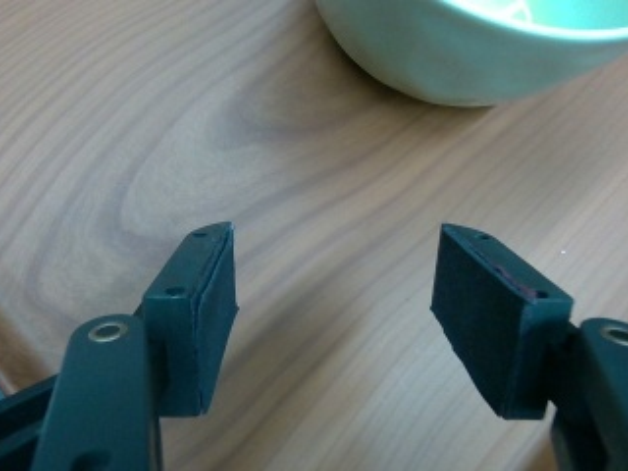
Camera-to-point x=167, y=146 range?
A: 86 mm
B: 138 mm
B: 138 mm
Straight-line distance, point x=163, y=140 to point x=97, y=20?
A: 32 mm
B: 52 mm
B: 52 mm
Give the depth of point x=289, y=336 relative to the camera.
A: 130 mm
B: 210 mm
A: 130 mm
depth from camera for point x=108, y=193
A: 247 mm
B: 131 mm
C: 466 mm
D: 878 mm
B: 131 mm
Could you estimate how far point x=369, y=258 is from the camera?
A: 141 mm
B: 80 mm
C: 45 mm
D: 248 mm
A: 141 mm
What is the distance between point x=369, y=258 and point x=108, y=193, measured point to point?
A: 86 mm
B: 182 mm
A: 86 mm
